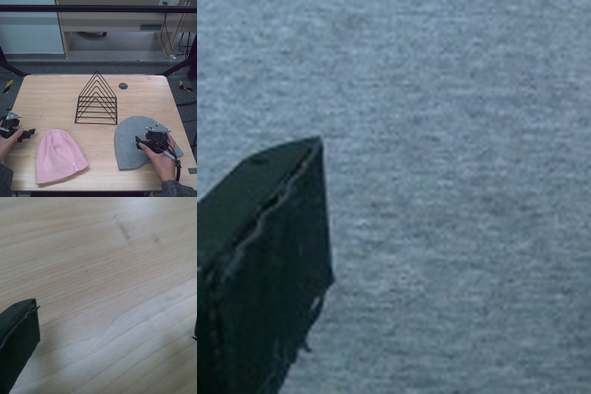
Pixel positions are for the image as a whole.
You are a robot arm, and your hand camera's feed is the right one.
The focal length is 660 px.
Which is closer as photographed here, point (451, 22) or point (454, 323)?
point (454, 323)

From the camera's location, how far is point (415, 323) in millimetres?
129

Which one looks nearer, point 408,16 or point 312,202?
point 312,202

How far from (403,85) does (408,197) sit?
28mm

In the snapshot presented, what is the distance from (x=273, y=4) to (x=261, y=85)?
2.3 centimetres

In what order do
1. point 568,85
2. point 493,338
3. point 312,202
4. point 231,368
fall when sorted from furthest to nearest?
point 568,85 → point 493,338 → point 312,202 → point 231,368

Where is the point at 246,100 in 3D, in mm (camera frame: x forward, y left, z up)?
(151, 32, 22)

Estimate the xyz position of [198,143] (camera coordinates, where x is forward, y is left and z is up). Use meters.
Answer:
(0.148, 0.041, 0.012)

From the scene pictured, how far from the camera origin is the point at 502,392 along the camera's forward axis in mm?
122

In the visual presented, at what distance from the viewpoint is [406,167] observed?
0.143 metres

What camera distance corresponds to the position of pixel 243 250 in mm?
75

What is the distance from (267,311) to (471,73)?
8.8 cm

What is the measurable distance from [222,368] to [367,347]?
58mm

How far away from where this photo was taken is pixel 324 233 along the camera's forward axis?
0.101 m

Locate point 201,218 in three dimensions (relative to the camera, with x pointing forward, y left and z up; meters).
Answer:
(0.080, 0.022, -0.002)

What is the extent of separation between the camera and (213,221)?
7.9 centimetres

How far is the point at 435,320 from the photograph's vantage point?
12.9cm

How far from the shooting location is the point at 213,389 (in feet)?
0.239

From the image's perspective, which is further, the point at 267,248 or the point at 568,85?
the point at 568,85

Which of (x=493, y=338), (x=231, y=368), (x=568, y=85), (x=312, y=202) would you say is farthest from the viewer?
(x=568, y=85)

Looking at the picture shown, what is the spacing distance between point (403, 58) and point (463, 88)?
0.054ft

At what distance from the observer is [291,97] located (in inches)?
5.97

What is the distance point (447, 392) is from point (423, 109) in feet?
0.200
